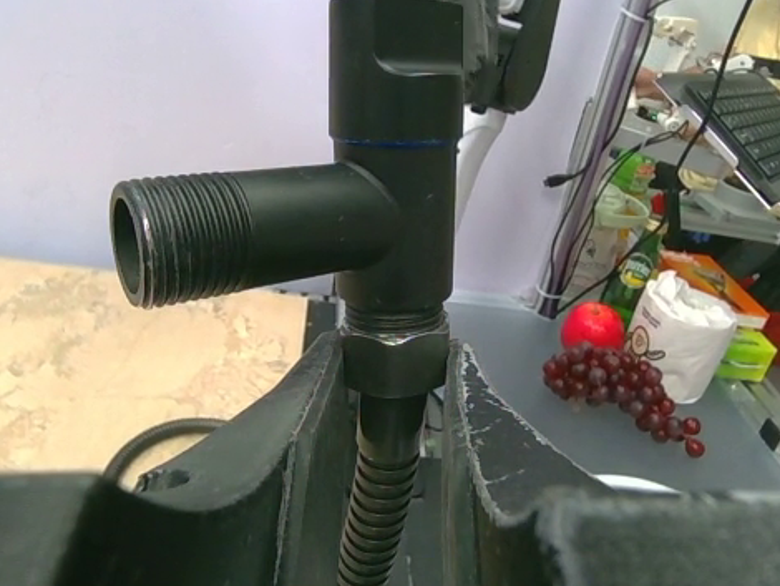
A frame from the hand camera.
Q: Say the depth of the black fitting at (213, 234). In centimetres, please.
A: approximately 9.9 centimetres
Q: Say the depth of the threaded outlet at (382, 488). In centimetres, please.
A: approximately 13.9 centimetres
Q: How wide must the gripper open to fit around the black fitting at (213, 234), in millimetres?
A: approximately 19 millimetres
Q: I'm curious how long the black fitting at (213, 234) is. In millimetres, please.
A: approximately 48 millimetres
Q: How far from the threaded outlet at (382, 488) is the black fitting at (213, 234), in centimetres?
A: approximately 7.1 centimetres
